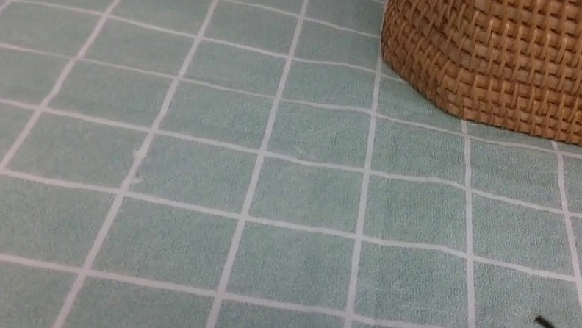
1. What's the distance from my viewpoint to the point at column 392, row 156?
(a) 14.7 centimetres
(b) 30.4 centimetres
b
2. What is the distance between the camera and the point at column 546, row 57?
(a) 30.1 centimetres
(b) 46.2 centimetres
a
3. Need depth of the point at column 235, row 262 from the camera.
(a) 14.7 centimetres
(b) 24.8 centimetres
b
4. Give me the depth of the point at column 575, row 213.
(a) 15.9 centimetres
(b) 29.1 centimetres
b
